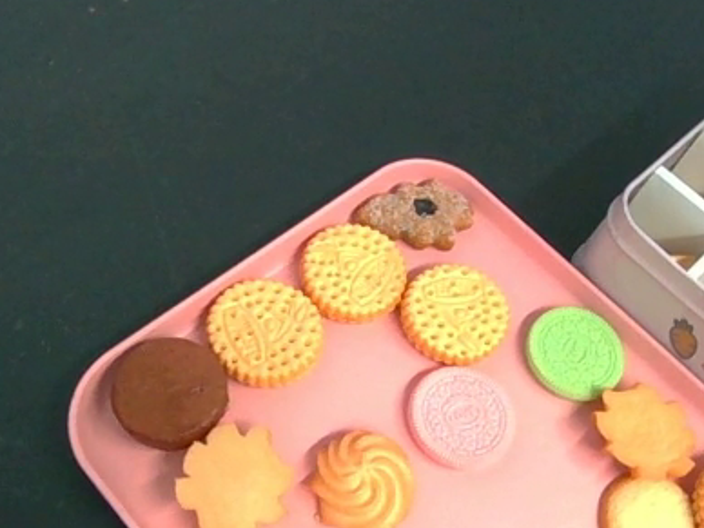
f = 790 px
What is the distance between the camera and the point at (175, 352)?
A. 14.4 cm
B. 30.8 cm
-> B
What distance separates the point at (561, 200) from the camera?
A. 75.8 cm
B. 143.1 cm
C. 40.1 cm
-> C
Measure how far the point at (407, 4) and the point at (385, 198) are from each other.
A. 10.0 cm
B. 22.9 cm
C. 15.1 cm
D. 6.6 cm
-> C
